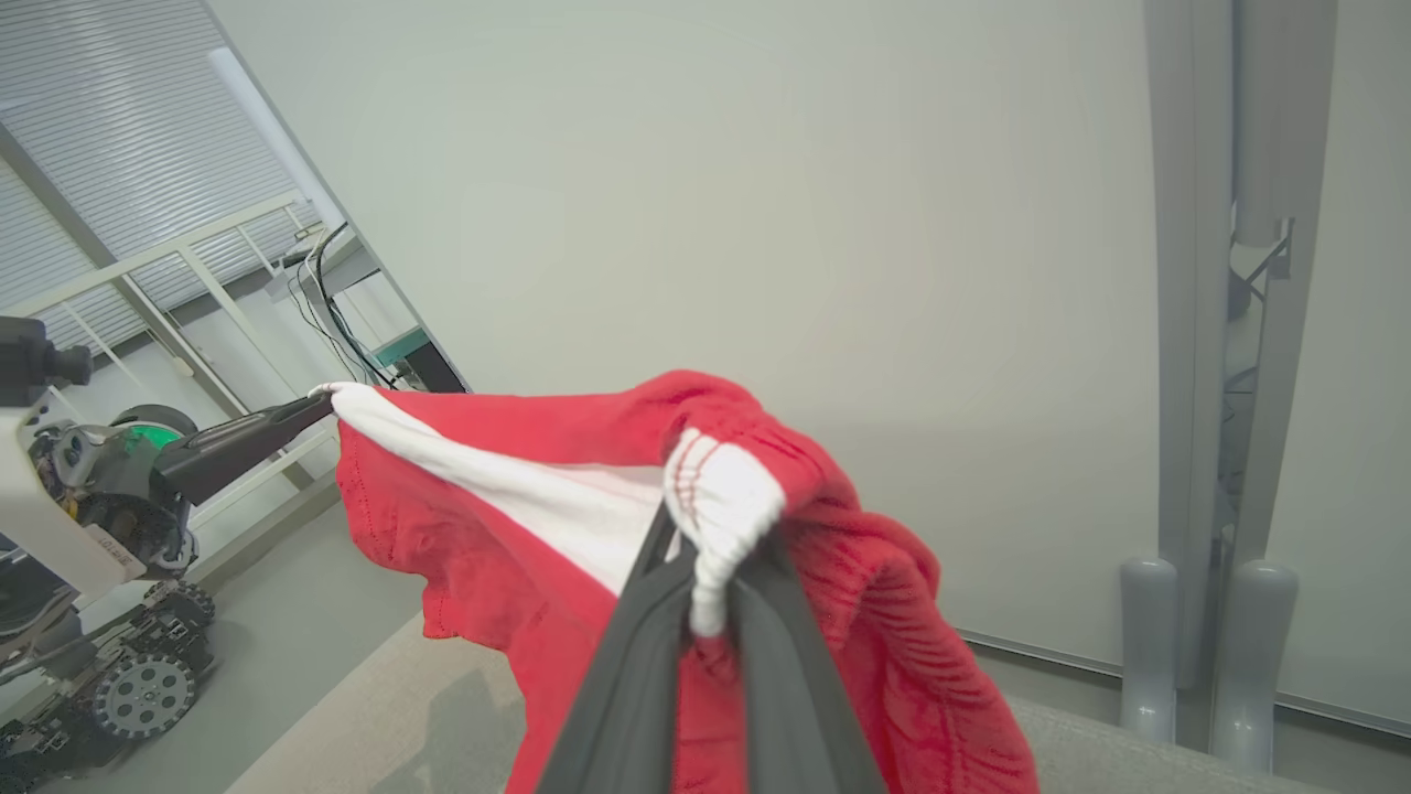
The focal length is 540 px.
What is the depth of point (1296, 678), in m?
0.404
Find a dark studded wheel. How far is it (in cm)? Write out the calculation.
Pixel: (144, 696)
Edge pixels: (144, 654), (144, 738)
Size in the image = 738 − 654 = 84 px
Actual size ≈ 18.3 cm
Distance from the camera = focal length × actual size / size in the image = 540 × 18.3 / 84 = 117.6 cm
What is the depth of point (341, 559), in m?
1.599
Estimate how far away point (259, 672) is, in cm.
124.5
